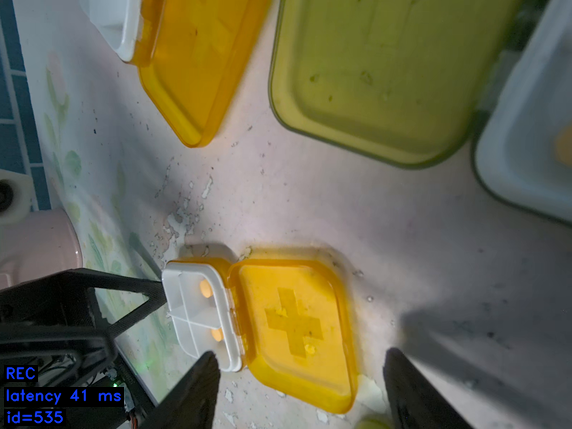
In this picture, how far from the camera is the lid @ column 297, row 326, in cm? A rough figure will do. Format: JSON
{"result_cm": 13}
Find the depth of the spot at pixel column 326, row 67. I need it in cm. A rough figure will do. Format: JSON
{"result_cm": 9}
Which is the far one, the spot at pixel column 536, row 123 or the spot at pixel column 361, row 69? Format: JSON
{"result": "spot at pixel column 361, row 69"}
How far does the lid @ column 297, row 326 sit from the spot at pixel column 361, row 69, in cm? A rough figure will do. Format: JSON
{"result_cm": 11}
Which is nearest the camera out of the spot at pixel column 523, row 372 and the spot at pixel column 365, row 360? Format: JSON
{"result": "spot at pixel column 523, row 372"}
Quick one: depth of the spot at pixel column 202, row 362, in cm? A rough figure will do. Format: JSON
{"result_cm": 8}
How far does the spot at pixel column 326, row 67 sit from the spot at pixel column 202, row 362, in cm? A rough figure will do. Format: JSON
{"result_cm": 11}
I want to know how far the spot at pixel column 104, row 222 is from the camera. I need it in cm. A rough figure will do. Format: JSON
{"result_cm": 27}
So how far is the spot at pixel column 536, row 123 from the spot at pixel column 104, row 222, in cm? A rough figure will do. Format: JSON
{"result_cm": 33}
